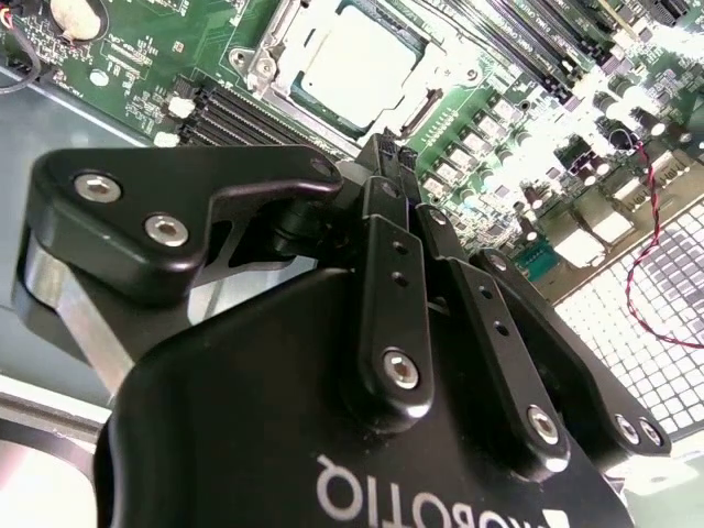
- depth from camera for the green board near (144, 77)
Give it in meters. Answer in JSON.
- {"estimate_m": 0.206}
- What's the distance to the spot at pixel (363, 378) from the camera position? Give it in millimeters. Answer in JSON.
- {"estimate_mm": 67}
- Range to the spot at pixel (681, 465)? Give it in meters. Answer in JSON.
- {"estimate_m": 0.166}
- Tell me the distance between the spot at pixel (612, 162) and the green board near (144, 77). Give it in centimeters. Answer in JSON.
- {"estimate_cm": 24.0}
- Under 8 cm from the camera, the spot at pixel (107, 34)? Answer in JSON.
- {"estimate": false}
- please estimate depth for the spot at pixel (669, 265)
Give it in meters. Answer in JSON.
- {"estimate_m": 0.203}
